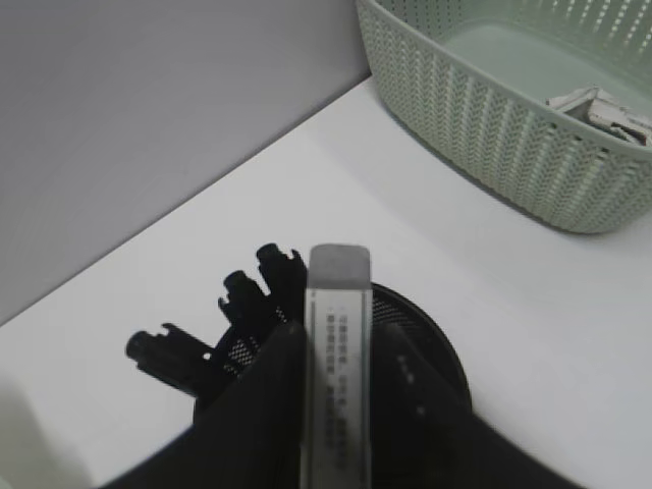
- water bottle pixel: No water bottle visible.
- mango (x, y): No mango in this image.
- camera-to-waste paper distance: 288 mm.
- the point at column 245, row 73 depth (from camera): 288 mm.
